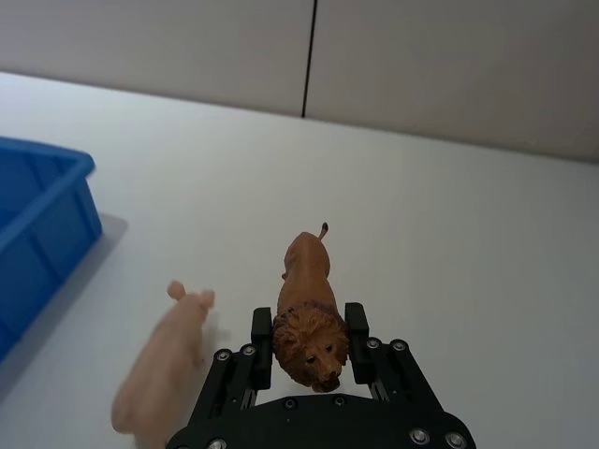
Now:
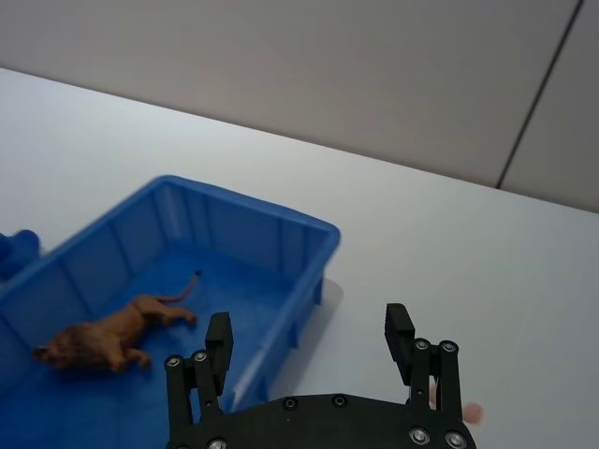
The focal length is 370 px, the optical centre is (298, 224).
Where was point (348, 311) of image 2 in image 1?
[131, 242]
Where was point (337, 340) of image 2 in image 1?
[114, 270]
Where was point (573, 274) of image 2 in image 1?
[352, 182]
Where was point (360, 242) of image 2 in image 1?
[155, 178]
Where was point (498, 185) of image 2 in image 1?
[303, 114]
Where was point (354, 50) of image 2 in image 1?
out of view
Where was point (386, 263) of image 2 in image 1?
[178, 194]
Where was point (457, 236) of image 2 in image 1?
[254, 162]
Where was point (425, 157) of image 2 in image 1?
[232, 94]
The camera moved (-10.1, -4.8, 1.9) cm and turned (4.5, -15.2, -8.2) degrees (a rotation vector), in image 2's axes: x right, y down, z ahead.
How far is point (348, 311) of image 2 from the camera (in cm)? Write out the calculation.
Same point in image 1: (131, 242)
Lens distortion: small
With the camera's turn undone = (131, 242) rotated by (-4.5, 15.2, 8.2) degrees = (235, 253)
Disparity in x = 235 - 348 = -113 px
Pixels from centre = 235 - 298 = -63 px
Depth = (focal length · move right - pixels from centre · move ahead) / disparity = (370 · (-10.1) - (-63) · 1.9) / (-113) = (-3737 - (-119.7)) / (-113) = -3617.3 / (-113) = 32.0 cm
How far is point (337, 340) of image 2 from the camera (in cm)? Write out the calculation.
Same point in image 1: (114, 270)
Lens distortion: small
With the camera's turn undone = (114, 270) rotated by (-4.5, 15.2, 8.2) degrees = (217, 276)
Disparity in x = 217 - 337 = -120 px
Pixels from centre = 217 - 298 = -81 px
Depth = (focal length · move right - pixels from centre · move ahead) / disparity = (370 · (-10.1) - (-81) · 1.9) / (-120) = (-3737 - (-153.9)) / (-120) = -3583.1 / (-120) = 29.9 cm
